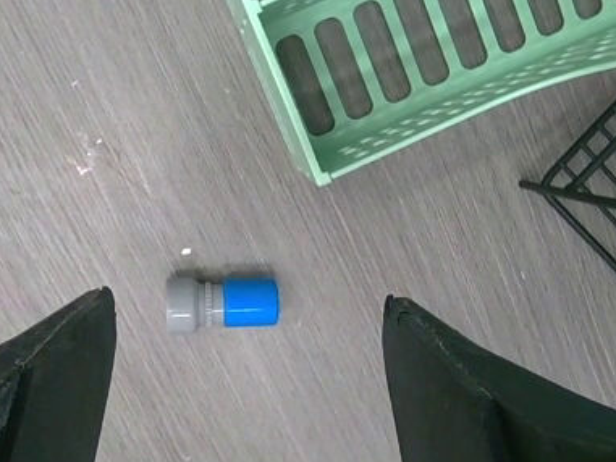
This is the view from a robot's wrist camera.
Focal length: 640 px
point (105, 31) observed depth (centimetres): 34
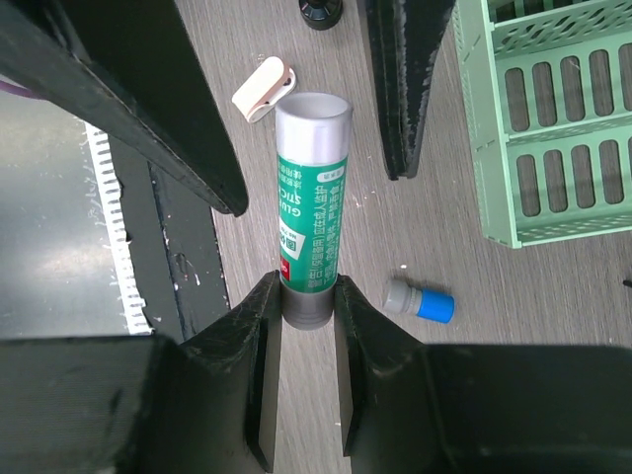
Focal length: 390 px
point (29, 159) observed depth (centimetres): 44
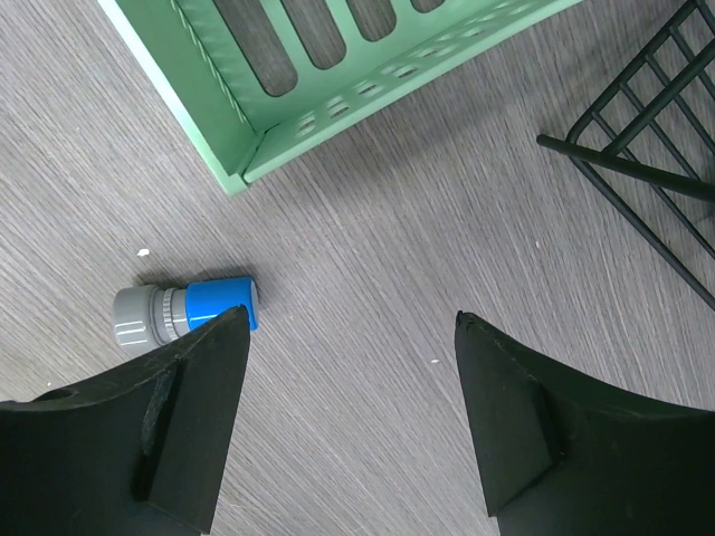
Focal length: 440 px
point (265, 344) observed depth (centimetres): 25
